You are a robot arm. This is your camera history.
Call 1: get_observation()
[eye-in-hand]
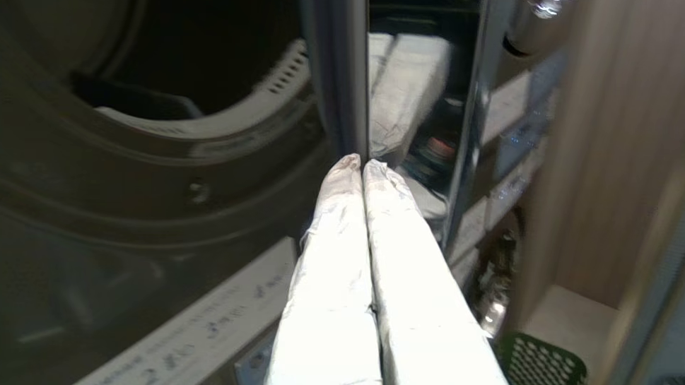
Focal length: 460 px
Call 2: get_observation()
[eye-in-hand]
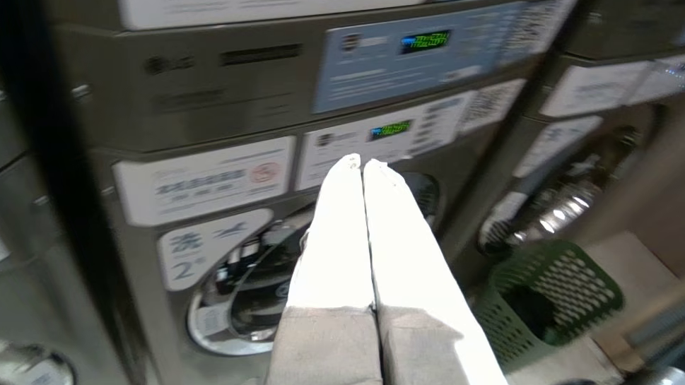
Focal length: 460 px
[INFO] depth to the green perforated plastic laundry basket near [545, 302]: 62.8in
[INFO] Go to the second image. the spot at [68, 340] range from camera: 25.0in
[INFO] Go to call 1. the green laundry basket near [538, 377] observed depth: 61.4in
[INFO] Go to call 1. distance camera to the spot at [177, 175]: 14.8in
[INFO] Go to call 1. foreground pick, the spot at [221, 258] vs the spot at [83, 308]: The spot at [83, 308]
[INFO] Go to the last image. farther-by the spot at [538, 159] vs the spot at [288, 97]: 18.5in
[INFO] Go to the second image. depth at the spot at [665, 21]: 30.2in
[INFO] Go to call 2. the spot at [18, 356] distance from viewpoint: 23.5in
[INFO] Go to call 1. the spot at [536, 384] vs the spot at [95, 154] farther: The spot at [536, 384]
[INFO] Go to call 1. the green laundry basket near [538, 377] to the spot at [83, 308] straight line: 62.4in
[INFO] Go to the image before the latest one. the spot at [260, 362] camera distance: 20.9in
